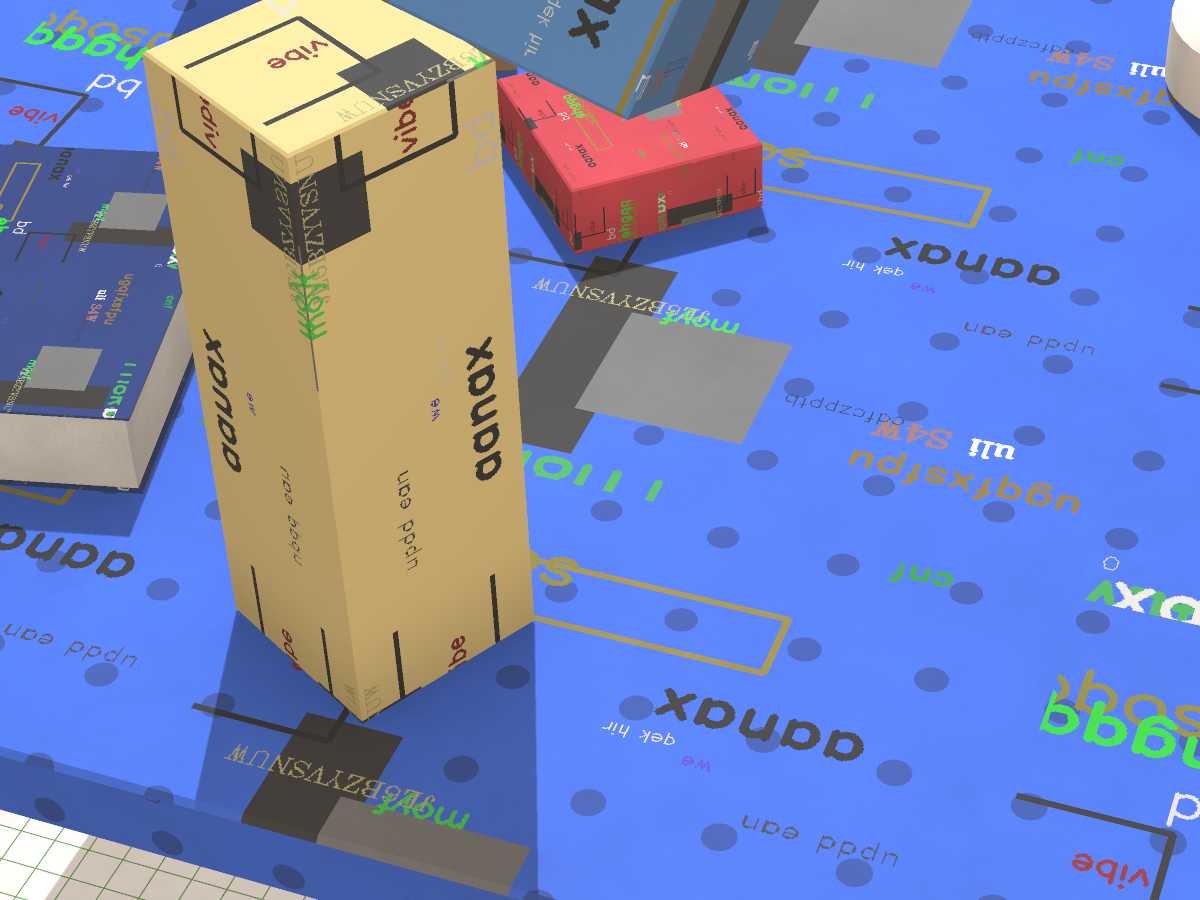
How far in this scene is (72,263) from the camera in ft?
3.10

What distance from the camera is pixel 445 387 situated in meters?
0.76

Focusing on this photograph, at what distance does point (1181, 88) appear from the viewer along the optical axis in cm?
104.4

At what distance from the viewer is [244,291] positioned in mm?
739

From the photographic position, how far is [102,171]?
0.99m

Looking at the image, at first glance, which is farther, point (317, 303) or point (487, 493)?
point (487, 493)

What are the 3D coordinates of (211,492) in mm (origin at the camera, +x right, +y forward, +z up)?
(-130, 899, -14)

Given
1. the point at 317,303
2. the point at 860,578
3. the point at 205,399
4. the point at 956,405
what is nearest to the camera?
the point at 317,303

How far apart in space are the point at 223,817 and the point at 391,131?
21.9 centimetres

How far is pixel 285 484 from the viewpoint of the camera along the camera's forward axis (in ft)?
2.55

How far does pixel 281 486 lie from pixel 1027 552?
0.24 m

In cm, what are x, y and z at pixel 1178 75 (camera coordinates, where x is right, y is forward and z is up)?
(22.4, 104.3, 14.5)

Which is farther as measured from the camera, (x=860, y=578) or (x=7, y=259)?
(x=7, y=259)

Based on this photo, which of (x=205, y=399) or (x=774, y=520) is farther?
(x=774, y=520)

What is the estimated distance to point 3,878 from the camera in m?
1.73

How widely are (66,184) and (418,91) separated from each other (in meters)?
0.32

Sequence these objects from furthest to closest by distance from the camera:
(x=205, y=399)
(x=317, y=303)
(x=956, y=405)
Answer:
(x=956, y=405) → (x=205, y=399) → (x=317, y=303)

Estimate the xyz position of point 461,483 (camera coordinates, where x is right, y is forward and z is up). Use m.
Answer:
(-0.041, 0.789, -0.010)

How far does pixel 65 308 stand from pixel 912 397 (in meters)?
0.29

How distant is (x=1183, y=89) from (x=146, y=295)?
1.338 ft

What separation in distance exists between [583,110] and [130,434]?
0.754 ft

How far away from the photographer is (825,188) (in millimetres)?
1020

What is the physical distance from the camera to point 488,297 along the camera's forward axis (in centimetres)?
75.7
